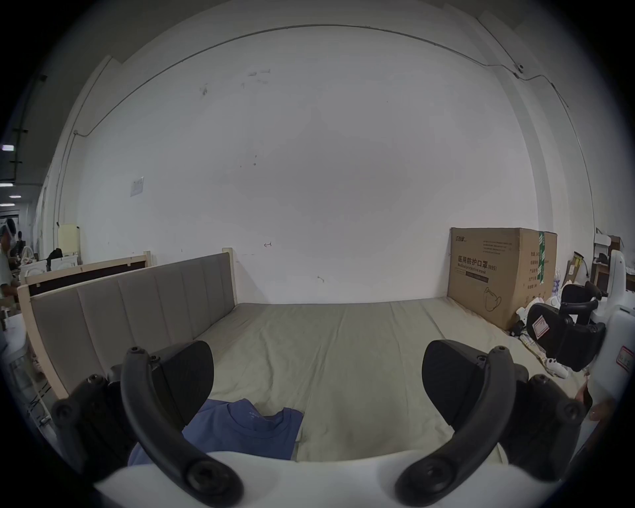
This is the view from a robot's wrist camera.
> Estimate depth: the point at (372, 211).
About 1124 mm.
> Depth estimate for the point at (303, 88), please.
Looks like 1044 mm.
> depth check: the point at (231, 359) vs the point at (275, 285), which is farther
My answer is the point at (275, 285).
> Which has more distance from the camera: the point at (396, 352) or the point at (429, 266)?
The point at (429, 266) is more distant.
> Under 600 mm from the camera, the point at (253, 102)?
nope
